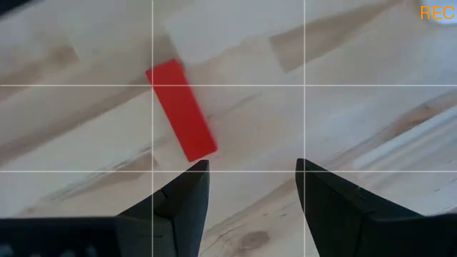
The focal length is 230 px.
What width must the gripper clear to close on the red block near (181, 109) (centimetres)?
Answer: Roughly 2.5 cm.
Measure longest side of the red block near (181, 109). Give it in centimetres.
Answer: Around 7.5 cm, longest side.
